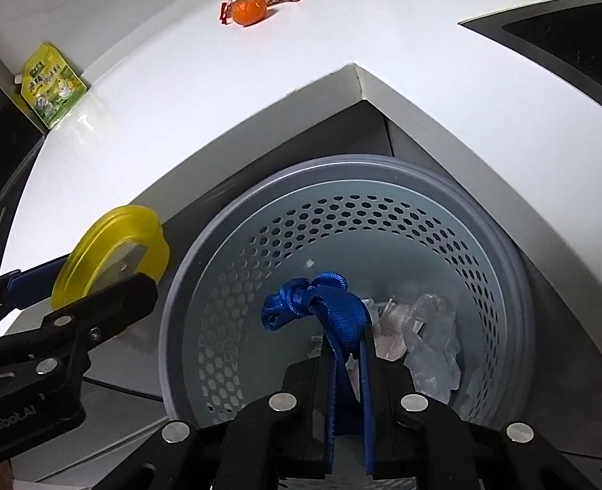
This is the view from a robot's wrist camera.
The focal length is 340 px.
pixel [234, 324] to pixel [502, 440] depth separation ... 0.26 m
